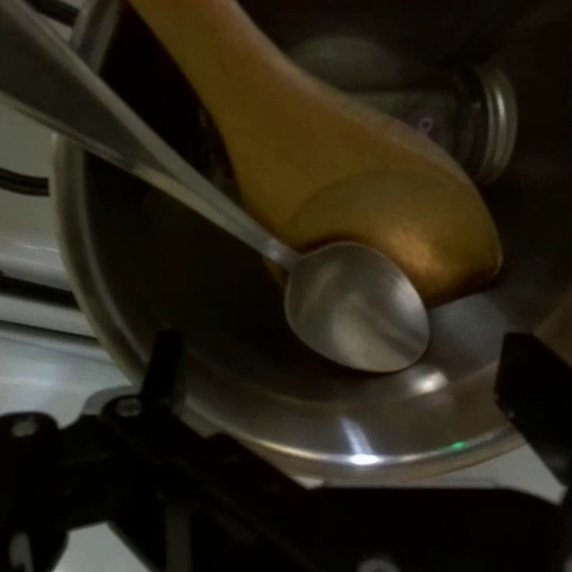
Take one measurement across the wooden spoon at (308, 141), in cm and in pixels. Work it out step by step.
True size: about 4.1 cm
Endpoints: (255, 217), (343, 93)
Apparent size = sqrt((343 - 255)^2 + (217 - 93)^2) = 152 px
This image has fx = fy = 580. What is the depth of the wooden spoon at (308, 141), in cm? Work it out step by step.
Depth = focal length * true size / apparent size = 580 * 4.1 / 152 = 15.6 cm
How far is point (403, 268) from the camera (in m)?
0.19
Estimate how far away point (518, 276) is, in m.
0.19
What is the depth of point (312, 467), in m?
0.17
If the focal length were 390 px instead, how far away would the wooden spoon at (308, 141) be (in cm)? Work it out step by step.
Depth = focal length * true size / apparent size = 390 * 4.1 / 152 = 10.5 cm
